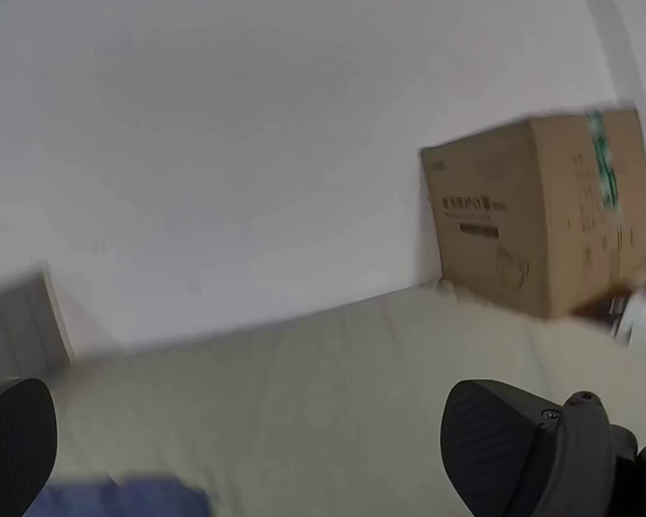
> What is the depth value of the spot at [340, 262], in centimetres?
around 126.9 cm
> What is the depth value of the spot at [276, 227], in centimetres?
around 120.8 cm
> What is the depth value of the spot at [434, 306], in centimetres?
around 105.2 cm
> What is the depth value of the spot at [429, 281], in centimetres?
around 132.1 cm
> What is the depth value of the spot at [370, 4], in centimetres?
around 112.9 cm
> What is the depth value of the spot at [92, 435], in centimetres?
around 59.2 cm
